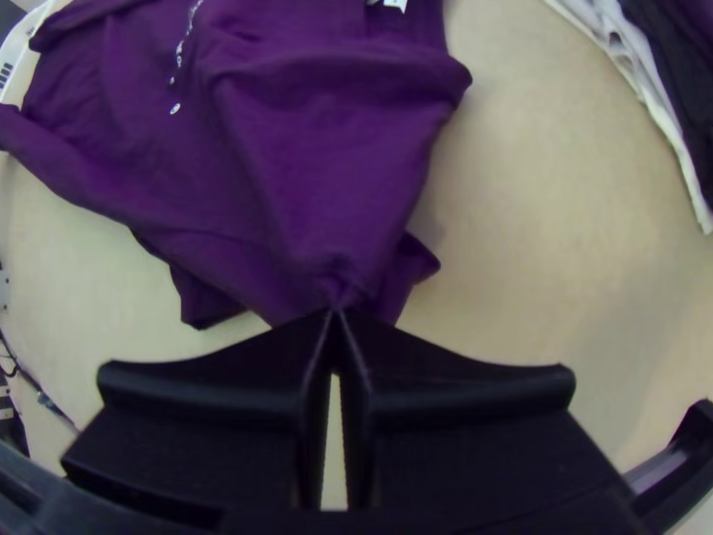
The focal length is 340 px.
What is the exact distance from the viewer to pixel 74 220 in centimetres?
25.4

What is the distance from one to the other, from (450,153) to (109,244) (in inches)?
11.30

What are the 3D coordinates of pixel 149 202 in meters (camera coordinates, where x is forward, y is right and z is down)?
(0.221, -0.157, -0.046)

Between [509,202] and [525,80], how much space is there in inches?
3.71

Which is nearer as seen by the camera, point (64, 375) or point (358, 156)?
point (358, 156)

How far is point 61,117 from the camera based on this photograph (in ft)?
0.815

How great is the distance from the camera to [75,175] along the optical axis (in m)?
0.238

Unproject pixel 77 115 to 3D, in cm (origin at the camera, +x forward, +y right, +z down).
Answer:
(24.5, -29.9, -15.3)

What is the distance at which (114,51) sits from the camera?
0.769ft

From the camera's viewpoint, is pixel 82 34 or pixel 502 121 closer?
pixel 502 121

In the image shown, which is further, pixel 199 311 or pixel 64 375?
pixel 64 375

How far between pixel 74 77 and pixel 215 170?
284 mm

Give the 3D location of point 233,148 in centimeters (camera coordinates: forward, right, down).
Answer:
(21.1, -8.4, -8.0)

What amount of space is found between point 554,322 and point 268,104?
0.239 metres

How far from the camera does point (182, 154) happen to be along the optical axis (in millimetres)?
222

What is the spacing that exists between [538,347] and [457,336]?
2.18 inches

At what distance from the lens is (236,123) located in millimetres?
206

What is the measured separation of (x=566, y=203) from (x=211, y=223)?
0.766ft

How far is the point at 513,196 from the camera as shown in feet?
0.642

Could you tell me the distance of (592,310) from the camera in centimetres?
18.4

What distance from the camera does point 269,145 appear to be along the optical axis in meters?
0.208
